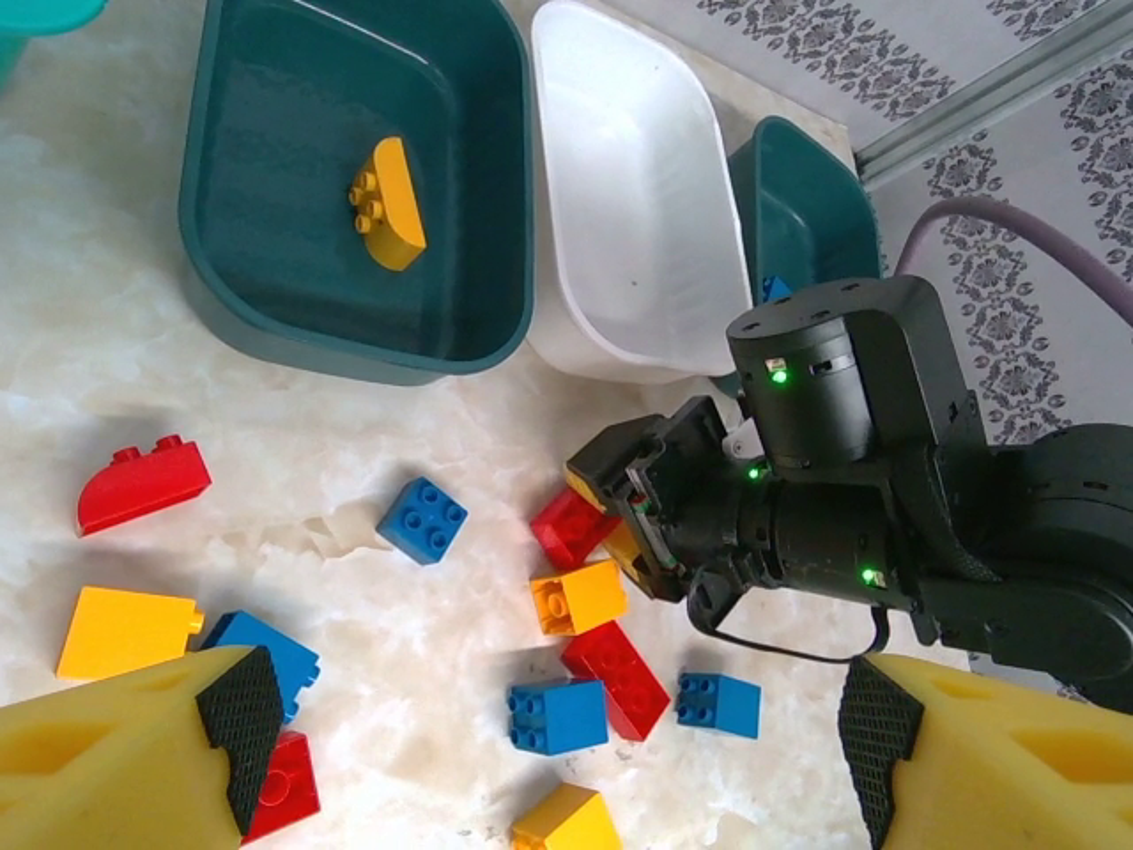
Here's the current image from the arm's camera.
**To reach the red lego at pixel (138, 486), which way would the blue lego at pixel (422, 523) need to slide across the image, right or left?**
left

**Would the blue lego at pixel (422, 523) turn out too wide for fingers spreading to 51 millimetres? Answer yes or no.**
No

